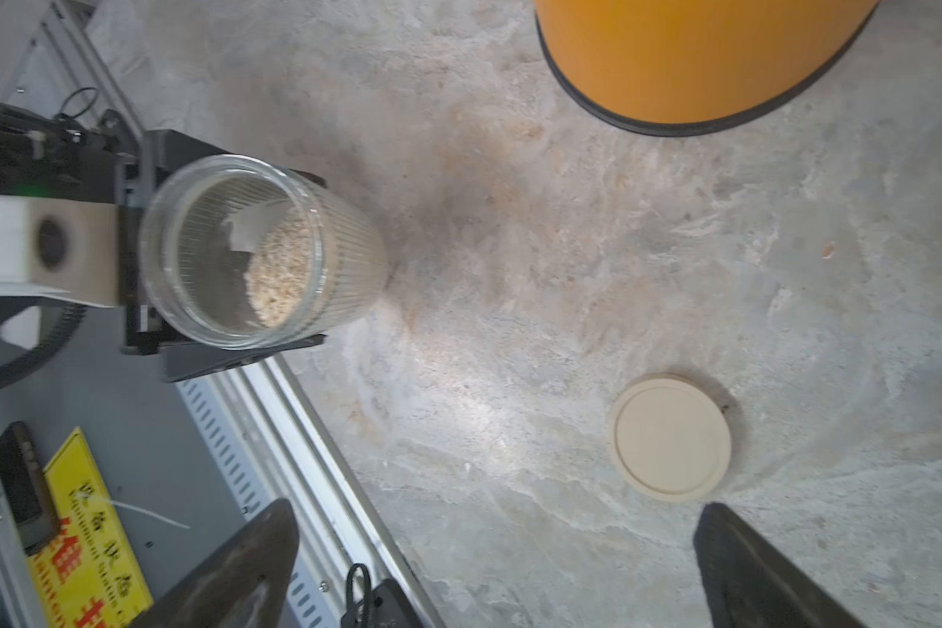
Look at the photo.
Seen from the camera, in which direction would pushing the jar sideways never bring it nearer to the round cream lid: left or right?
left
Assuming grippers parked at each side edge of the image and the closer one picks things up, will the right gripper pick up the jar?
no
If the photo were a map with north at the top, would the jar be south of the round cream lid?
no
